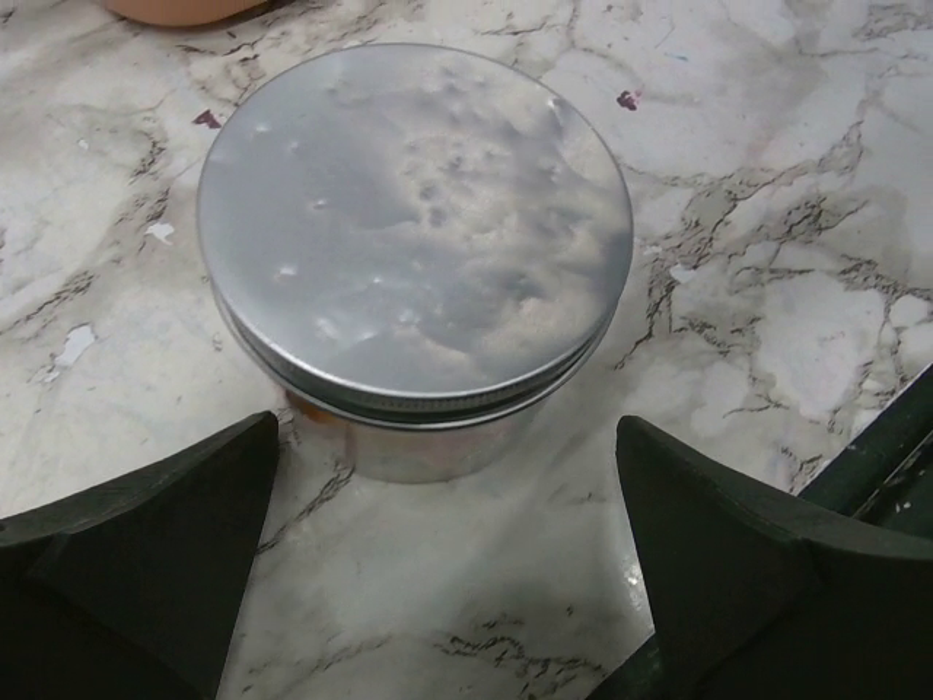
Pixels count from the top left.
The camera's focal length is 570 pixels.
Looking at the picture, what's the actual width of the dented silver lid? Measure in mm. 78 mm.
